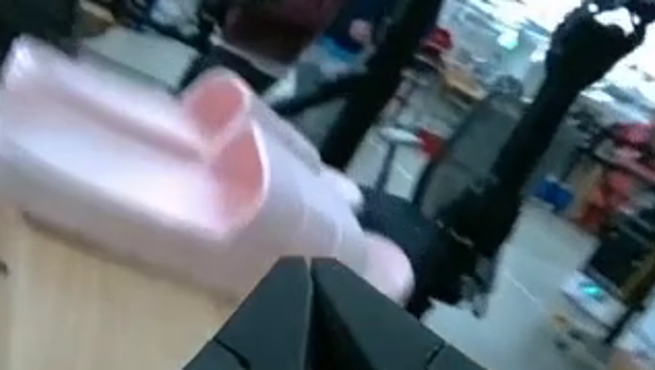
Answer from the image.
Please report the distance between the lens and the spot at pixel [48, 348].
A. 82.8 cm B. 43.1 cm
B. 43.1 cm
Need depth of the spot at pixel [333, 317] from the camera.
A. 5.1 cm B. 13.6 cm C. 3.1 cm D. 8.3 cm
D. 8.3 cm
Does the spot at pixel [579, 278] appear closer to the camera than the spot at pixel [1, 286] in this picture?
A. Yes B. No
B. No
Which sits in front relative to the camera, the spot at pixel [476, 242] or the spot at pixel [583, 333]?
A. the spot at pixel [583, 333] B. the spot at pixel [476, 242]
B. the spot at pixel [476, 242]
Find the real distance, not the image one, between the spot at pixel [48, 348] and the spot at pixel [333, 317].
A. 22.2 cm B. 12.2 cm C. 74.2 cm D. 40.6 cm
D. 40.6 cm
